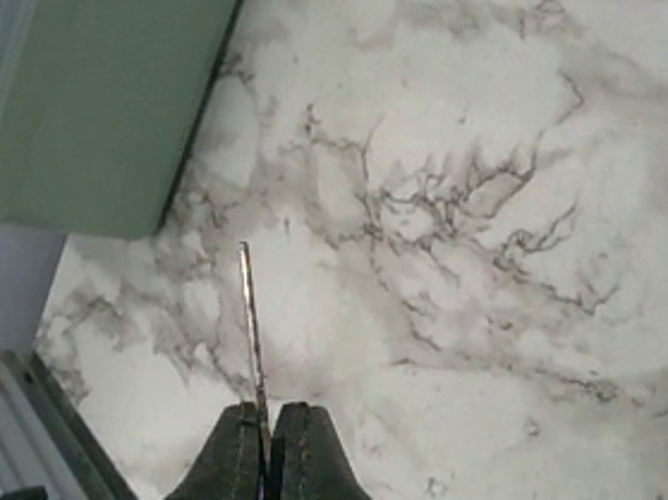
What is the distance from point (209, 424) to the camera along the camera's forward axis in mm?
444

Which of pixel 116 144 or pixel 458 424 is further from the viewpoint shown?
pixel 116 144

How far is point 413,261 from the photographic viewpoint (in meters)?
0.353

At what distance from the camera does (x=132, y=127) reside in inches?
19.39

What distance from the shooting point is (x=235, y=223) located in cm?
46.7

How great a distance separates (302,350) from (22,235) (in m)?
0.376

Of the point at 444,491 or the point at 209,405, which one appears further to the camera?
the point at 209,405

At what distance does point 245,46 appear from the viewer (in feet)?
1.634

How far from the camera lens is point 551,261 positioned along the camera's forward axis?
0.981 ft

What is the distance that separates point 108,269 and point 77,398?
0.271 ft

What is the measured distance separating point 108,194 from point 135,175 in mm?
18

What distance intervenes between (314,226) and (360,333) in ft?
0.210

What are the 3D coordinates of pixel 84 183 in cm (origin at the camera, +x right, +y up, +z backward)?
(-12.9, 3.4, -48.6)

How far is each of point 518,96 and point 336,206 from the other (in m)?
0.102

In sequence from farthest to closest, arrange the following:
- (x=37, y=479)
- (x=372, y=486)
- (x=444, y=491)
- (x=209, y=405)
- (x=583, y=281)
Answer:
(x=37, y=479), (x=209, y=405), (x=372, y=486), (x=444, y=491), (x=583, y=281)

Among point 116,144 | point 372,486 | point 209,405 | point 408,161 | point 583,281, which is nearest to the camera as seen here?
point 583,281

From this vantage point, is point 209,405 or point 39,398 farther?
point 39,398

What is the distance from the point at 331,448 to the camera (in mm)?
123

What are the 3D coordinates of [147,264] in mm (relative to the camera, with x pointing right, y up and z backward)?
(-107, -9, -537)

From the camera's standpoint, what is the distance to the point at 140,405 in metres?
0.507

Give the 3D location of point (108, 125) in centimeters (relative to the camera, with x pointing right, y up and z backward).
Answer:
(-11.5, 6.3, -48.3)

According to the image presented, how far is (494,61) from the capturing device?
1.122 ft

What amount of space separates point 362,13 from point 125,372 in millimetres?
245
